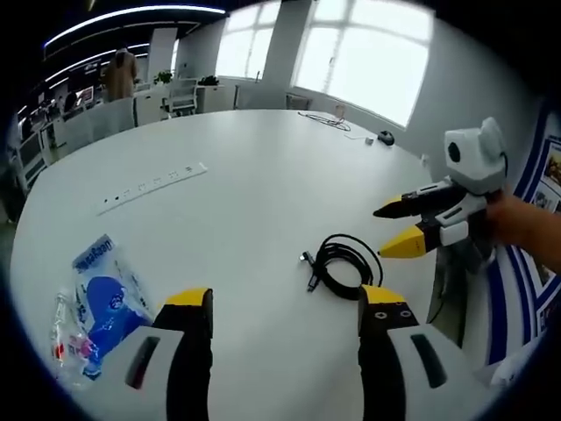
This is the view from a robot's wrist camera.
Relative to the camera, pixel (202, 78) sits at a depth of 8 ft.
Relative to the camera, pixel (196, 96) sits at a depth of 8 ft.
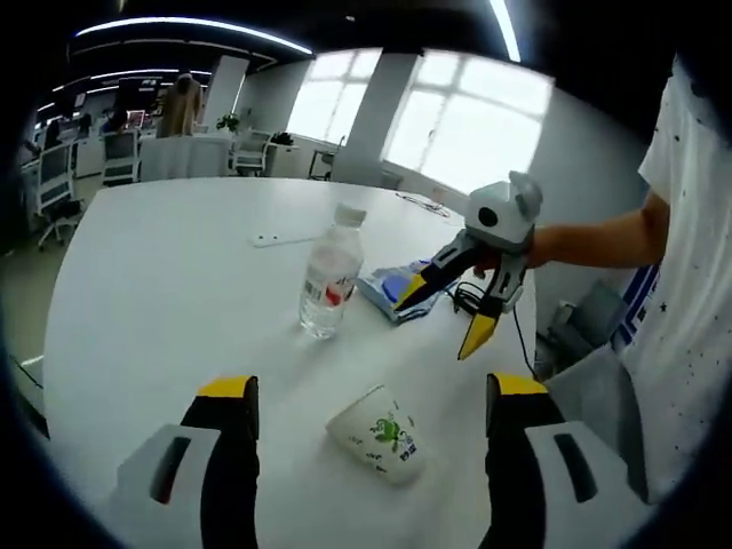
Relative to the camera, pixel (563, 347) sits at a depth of 4 ft.
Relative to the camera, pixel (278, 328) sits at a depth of 1 ft.
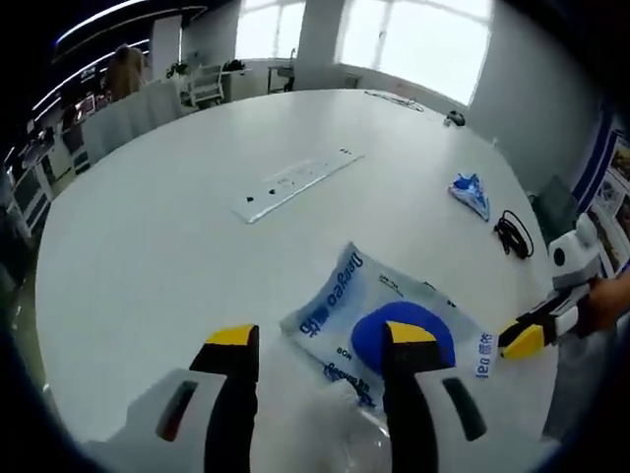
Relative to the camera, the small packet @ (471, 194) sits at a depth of 1 ft.
